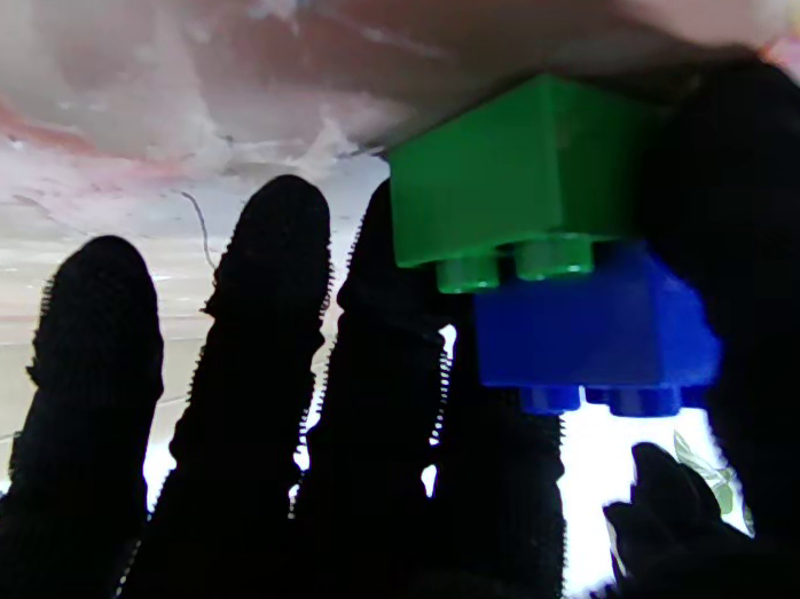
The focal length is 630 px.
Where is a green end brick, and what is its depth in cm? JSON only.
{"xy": [516, 179], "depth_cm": 7.8}
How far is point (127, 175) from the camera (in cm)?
10.1
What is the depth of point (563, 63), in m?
0.075
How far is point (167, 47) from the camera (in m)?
0.067
